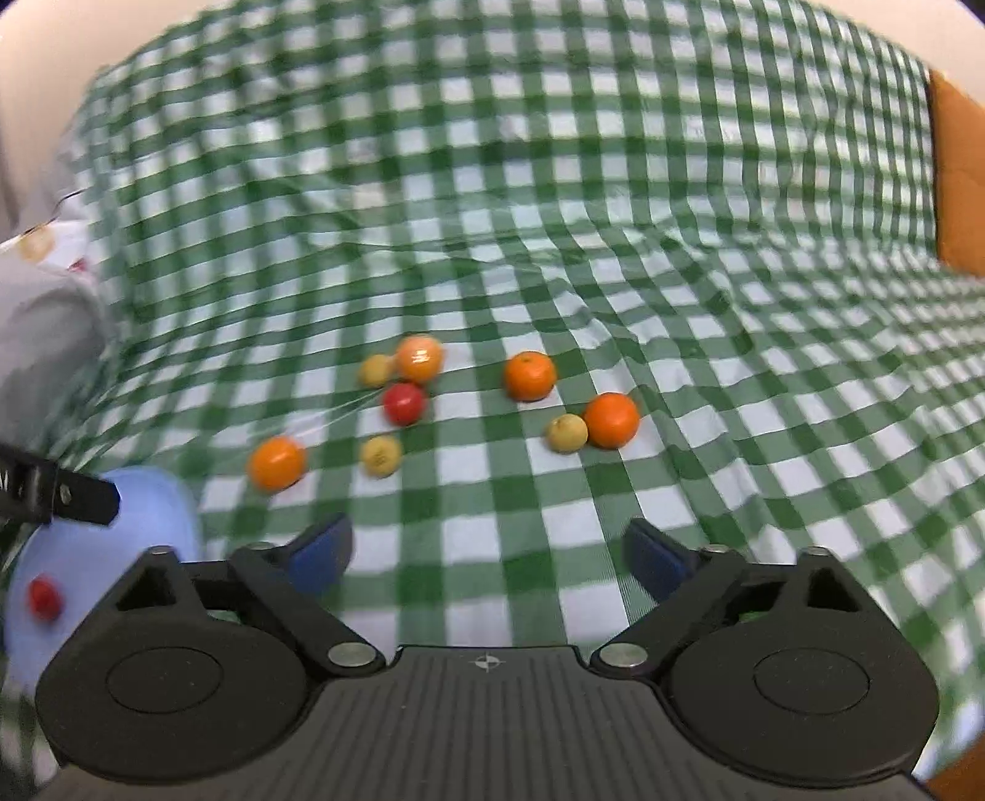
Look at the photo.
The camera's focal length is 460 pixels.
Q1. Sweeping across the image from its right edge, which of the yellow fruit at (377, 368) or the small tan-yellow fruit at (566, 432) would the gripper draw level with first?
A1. the small tan-yellow fruit

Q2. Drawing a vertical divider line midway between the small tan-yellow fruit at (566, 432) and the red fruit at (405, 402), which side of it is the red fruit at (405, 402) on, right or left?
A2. left

